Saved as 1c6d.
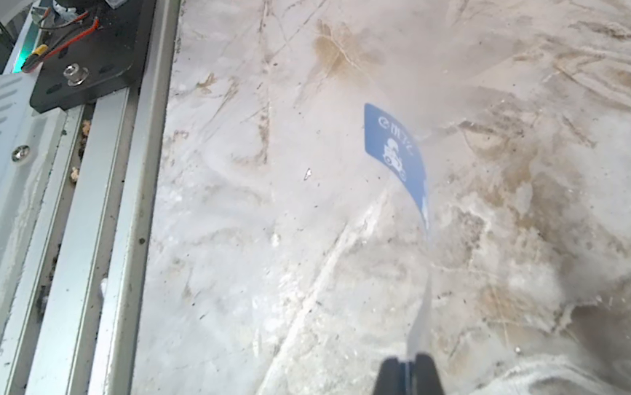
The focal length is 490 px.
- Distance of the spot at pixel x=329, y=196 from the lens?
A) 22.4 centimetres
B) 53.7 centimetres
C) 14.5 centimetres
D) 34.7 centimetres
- A) 22.4 centimetres
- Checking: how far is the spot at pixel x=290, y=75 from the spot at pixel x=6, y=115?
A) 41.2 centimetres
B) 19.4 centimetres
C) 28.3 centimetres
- B) 19.4 centimetres
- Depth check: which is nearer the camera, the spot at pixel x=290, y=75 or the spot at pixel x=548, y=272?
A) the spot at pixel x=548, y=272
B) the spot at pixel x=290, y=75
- A) the spot at pixel x=548, y=272
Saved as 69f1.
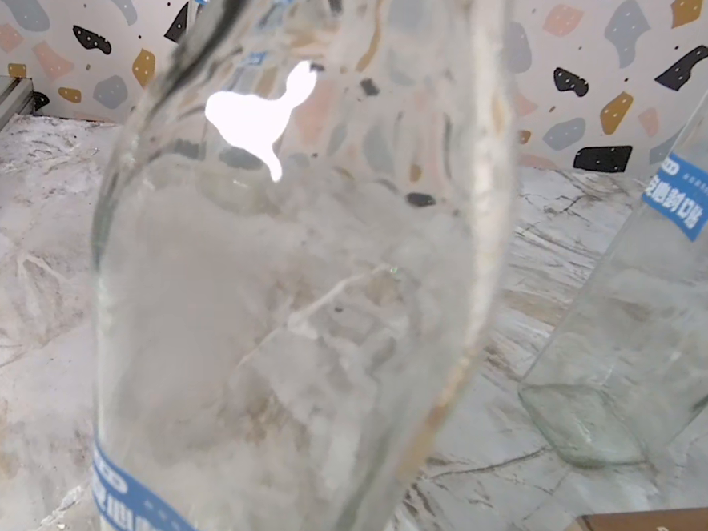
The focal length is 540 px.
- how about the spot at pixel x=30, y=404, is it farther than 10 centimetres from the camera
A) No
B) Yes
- B) Yes
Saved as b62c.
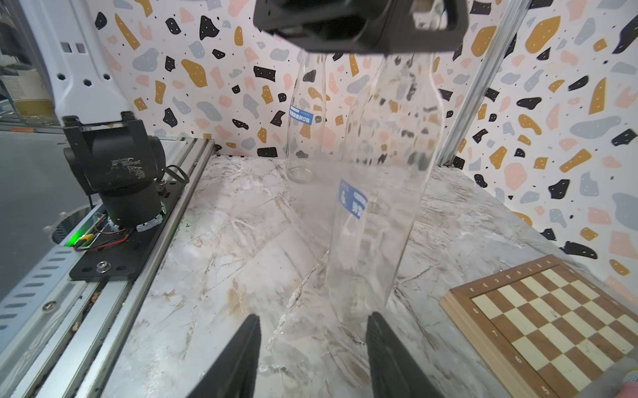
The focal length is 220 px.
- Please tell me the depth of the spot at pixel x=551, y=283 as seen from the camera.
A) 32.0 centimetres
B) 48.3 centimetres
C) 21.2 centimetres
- A) 32.0 centimetres
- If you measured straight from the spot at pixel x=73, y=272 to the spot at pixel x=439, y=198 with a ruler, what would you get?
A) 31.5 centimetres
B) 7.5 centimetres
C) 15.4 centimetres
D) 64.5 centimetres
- D) 64.5 centimetres
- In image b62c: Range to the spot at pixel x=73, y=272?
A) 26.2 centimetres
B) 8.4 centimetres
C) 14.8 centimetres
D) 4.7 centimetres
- A) 26.2 centimetres
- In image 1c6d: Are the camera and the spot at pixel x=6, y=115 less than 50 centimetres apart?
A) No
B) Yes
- B) Yes
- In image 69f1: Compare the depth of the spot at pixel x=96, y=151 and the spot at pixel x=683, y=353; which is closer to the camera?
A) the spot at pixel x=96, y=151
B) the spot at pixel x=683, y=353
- B) the spot at pixel x=683, y=353
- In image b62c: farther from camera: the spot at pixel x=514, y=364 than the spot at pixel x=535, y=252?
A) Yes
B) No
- B) No
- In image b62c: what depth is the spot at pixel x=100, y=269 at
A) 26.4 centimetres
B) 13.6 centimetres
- A) 26.4 centimetres
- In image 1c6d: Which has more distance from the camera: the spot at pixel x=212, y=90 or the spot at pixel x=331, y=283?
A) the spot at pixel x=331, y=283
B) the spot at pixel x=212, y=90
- B) the spot at pixel x=212, y=90
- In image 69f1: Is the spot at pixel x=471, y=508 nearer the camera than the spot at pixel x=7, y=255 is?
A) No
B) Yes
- B) Yes
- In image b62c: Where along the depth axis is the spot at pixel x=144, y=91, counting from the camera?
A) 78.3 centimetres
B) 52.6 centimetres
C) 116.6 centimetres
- B) 52.6 centimetres
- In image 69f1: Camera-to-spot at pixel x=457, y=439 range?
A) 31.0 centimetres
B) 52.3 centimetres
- A) 31.0 centimetres
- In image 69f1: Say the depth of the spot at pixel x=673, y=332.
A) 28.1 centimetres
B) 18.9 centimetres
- A) 28.1 centimetres
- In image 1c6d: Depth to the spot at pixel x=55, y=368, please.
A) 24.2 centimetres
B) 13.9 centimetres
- A) 24.2 centimetres
